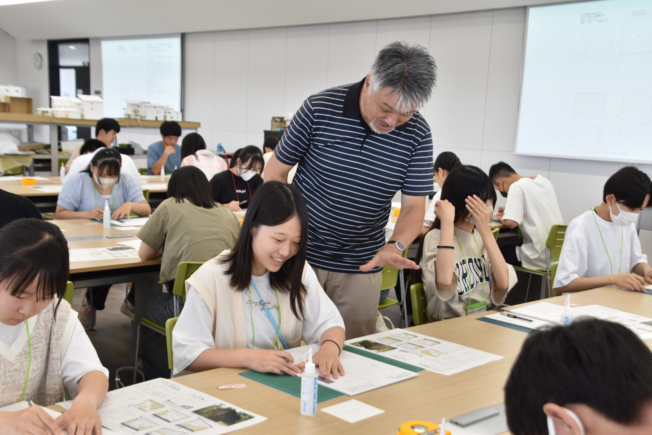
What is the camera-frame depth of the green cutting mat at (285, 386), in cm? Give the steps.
Opposite edges: (239, 374), (343, 393)
Real span across the view ≈ 27.2 cm
Apparent span = √((343 − 239)² + (393 − 374)²) = 106 px
Focal length ≈ 570 px
Depth = focal length × real span ÷ apparent span = 570 × 27.2 ÷ 106 = 146.3 cm
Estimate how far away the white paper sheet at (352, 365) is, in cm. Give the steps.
Opposite edges: (287, 350), (417, 375)
Real span across the view ≈ 36.1 cm
Apparent span = √((417 − 287)² + (375 − 350)²) = 132 px
Depth = focal length × real span ÷ apparent span = 570 × 36.1 ÷ 132 = 155.9 cm
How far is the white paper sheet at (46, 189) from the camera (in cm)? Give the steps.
Opposite edges: (29, 187), (61, 187)
Real span across the view ≈ 28.0 cm
Apparent span = 61 − 29 = 32 px
Depth = focal length × real span ÷ apparent span = 570 × 28.0 ÷ 32 = 498.8 cm
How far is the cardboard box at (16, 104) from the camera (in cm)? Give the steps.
Opposite edges: (4, 100), (32, 102)
Real span across the view ≈ 34.7 cm
Apparent span = √((32 − 4)² + (102 − 100)²) = 28 px
Depth = focal length × real span ÷ apparent span = 570 × 34.7 ÷ 28 = 706.4 cm
